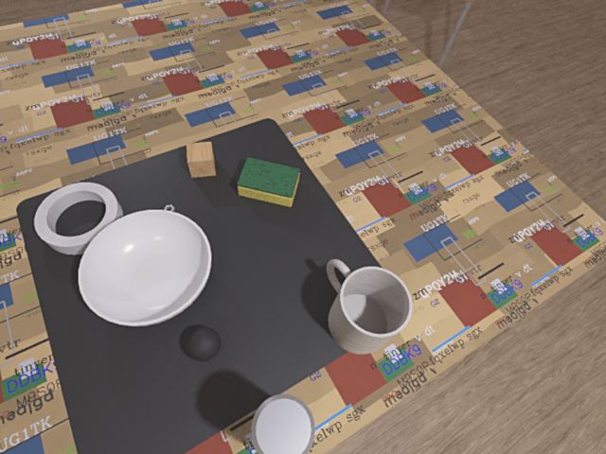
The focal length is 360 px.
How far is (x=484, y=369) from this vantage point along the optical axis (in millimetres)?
1120

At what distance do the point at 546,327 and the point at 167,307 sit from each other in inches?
49.51

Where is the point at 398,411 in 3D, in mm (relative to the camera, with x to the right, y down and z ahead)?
(272, 530, 1038)

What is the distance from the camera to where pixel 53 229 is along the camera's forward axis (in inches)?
19.90

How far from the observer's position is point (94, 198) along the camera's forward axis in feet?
1.760

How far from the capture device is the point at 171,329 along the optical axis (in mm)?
458

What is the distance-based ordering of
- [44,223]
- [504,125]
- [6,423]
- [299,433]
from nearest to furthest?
[299,433] < [6,423] < [44,223] < [504,125]

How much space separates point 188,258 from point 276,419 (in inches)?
10.55

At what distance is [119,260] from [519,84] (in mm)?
2087

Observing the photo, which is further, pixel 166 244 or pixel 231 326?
pixel 166 244

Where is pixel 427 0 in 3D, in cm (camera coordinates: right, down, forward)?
(75.8, -138.1, 220.9)

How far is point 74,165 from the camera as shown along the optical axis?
1.871 feet

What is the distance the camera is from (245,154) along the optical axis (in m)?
0.613

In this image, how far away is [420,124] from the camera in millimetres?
689

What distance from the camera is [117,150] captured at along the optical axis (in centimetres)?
59.3

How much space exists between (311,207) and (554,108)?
182.2cm

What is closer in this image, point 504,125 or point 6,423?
point 6,423
